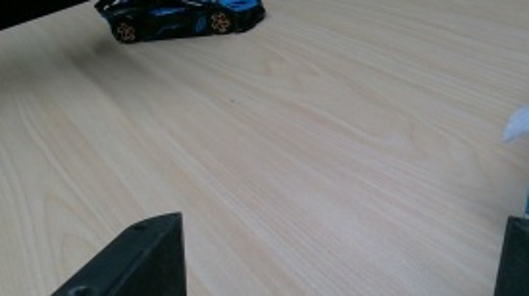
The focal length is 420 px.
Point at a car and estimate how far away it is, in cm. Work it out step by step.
Position in the image: (179, 8)
Opposite edges: (103, 15), (260, 0)
Size in the image = √((260 − 103)² + (15 − 0)²) = 158 px
Actual size ≈ 14.1 cm
Distance from the camera = focal length × actual size ÷ size in the image = 420 × 14.1 ÷ 158 = 37.5 cm
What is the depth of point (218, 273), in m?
0.180
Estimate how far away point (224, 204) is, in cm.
21.2
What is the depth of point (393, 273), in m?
0.169
